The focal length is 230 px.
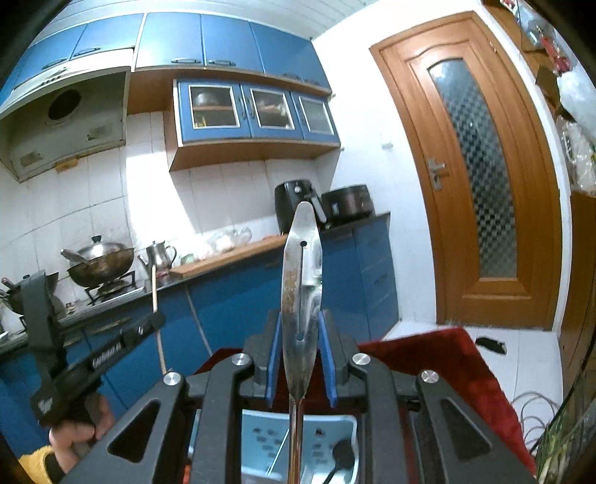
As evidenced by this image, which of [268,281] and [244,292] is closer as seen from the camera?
[244,292]

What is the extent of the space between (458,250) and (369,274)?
57.2 cm

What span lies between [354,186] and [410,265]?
0.627 metres

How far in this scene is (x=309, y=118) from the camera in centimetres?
127.9

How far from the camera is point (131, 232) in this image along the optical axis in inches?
36.06

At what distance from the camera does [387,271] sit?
1405 millimetres

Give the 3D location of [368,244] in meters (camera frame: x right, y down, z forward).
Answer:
(0.395, -0.078, 1.259)

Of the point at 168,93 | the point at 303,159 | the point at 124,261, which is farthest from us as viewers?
the point at 303,159

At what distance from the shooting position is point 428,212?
117.9 centimetres

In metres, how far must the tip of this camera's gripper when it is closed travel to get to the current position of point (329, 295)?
0.946

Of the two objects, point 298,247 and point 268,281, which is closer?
point 298,247

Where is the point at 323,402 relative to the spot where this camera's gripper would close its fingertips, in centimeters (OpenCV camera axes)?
(3.8, 19.0, 17.8)

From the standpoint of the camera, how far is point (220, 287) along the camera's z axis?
72.1 cm

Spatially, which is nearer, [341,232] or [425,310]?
[341,232]

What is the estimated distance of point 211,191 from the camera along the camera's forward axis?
1.201m

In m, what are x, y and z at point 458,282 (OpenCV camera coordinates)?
(0.970, 0.142, 1.140)

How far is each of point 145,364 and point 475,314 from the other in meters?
1.647

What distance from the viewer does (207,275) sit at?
0.692 meters

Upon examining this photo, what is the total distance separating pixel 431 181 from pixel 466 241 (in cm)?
40.6

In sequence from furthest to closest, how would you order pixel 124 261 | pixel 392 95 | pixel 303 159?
pixel 303 159 > pixel 392 95 > pixel 124 261

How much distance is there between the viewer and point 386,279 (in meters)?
1.397

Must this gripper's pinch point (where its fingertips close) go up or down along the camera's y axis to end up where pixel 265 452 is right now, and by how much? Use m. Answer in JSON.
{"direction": "down", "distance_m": 0.191}

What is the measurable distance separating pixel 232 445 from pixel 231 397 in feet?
0.058

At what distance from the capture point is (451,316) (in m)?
1.212

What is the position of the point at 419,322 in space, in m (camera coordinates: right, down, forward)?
(0.856, 0.453, 1.415)

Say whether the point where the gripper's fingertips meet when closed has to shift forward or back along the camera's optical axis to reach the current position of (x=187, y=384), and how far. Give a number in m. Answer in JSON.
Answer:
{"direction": "back", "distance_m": 0.062}

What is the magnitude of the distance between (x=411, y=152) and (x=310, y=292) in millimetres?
1372
